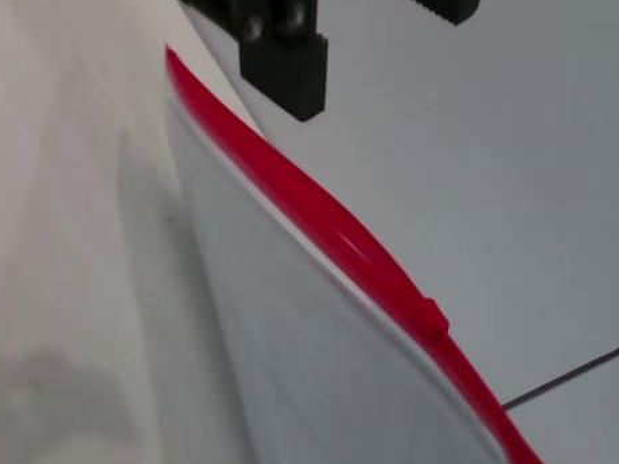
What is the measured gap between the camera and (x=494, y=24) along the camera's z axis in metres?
0.390

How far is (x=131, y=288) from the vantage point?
0.344 m

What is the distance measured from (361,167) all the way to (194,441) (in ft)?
0.629

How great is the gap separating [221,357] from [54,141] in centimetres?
11.8

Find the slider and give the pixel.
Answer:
(436,315)

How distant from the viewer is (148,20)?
45.8 cm

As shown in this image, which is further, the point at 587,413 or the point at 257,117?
the point at 257,117

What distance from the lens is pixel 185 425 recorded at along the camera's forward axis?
32.5cm

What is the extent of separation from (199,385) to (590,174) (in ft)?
0.670

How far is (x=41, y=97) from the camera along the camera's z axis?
0.366m

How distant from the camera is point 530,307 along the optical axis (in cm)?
41.5

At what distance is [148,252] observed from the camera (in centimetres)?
36.2

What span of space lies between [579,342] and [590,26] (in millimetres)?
153

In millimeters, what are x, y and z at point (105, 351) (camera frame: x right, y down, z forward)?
(-78, 46, 317)

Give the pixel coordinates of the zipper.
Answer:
(304, 198)

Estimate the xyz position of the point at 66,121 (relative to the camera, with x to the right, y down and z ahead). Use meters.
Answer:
(-0.108, -0.049, 0.369)

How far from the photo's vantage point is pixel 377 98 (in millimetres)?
439

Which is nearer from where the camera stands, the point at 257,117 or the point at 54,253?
the point at 54,253

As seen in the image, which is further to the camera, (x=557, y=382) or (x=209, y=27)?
(x=209, y=27)
